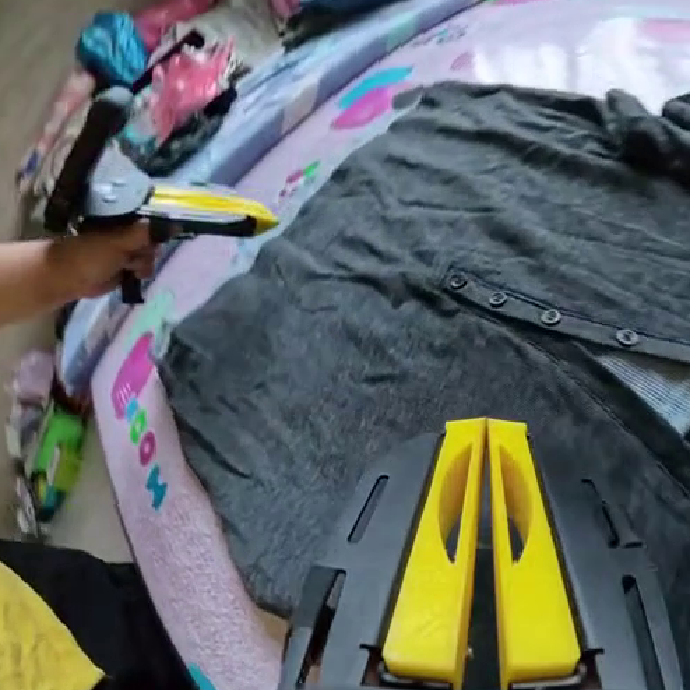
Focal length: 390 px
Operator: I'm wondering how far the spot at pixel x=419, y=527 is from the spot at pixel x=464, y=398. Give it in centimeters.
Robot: 14.4 cm
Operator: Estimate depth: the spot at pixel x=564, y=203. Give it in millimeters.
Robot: 253 mm
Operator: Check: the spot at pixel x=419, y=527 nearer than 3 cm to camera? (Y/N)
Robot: N
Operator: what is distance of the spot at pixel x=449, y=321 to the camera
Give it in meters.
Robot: 0.247 m
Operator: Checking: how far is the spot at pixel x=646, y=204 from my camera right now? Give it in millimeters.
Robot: 214 mm
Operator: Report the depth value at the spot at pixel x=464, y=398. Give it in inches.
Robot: 8.3 in
